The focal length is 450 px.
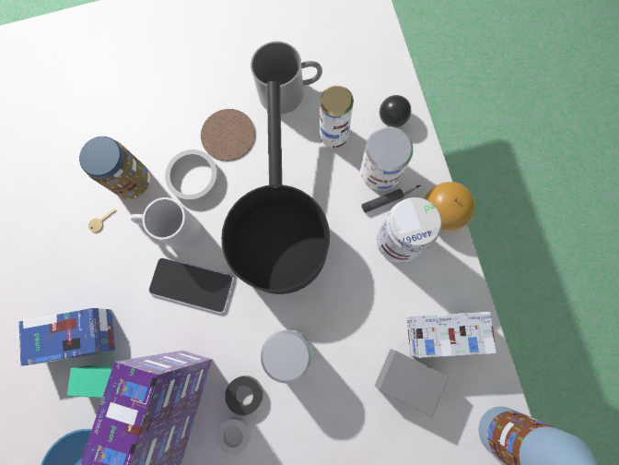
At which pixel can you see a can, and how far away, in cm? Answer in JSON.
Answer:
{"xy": [386, 158], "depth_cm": 70.5}

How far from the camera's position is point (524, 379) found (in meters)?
1.334

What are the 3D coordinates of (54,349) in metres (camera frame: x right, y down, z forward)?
(-0.402, 0.184, 0.698)

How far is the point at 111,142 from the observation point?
70.7 centimetres

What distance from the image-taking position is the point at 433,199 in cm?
73.7

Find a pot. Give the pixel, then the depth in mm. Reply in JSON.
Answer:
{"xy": [275, 225], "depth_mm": 796}

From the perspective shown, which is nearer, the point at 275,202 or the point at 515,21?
the point at 275,202

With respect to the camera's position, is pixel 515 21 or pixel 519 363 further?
pixel 515 21

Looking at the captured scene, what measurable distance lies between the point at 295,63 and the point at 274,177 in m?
0.232

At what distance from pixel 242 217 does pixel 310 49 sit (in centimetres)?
36.0

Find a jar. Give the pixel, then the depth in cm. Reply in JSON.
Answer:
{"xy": [409, 230], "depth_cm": 64.4}

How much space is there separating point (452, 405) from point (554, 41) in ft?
4.497

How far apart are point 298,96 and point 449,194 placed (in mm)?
318

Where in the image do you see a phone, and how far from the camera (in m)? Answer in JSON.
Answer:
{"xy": [191, 285], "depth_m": 0.774}

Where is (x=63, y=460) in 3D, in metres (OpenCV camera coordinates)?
(-0.398, 0.368, 0.715)

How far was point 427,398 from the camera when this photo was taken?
68.3cm

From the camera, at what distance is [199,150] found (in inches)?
31.80

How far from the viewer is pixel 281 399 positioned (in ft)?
2.429

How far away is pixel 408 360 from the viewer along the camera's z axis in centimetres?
69.5

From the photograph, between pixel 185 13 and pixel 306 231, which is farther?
pixel 185 13

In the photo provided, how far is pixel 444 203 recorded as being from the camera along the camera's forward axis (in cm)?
72.5
